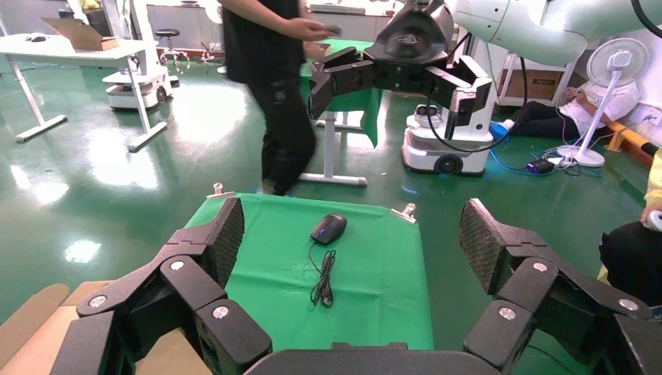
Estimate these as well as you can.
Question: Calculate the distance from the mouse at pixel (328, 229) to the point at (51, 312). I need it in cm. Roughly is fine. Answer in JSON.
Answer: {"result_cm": 57}

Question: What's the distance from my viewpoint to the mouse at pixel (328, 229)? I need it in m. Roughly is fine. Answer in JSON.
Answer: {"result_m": 0.84}

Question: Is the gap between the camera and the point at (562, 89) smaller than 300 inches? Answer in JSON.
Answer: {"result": true}

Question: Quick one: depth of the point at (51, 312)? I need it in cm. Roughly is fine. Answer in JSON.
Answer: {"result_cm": 64}

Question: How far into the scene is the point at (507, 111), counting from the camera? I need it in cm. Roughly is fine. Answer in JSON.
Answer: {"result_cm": 362}

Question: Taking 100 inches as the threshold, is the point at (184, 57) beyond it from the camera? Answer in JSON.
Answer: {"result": true}

